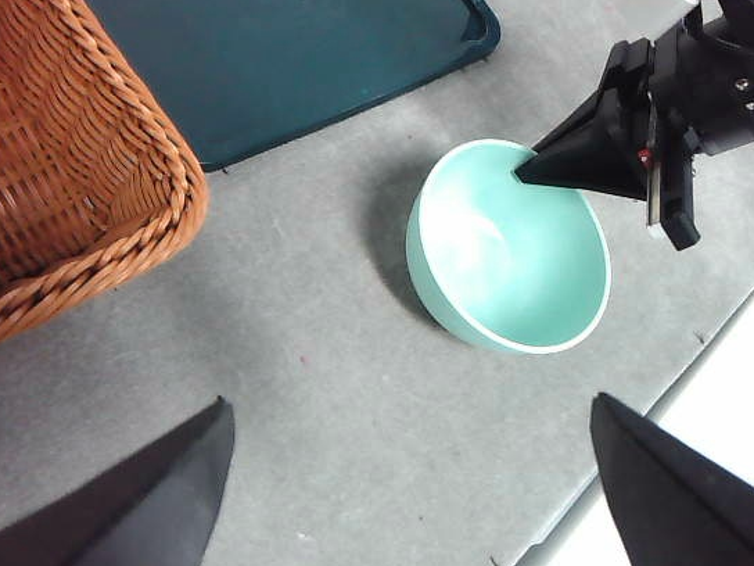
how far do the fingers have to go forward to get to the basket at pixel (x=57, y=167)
Estimated 18.7 centimeters.
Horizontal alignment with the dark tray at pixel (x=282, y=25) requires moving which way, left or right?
Left, judging by the image.
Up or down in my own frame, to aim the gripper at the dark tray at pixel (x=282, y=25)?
The gripper should go up.
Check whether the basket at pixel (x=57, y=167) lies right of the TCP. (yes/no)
no
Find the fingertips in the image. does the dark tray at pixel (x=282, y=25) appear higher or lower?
In the image, the dark tray at pixel (x=282, y=25) appears higher than the fingertips.
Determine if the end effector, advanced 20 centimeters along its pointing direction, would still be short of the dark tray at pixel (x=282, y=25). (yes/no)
yes
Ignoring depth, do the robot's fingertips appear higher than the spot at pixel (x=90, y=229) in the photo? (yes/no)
No.
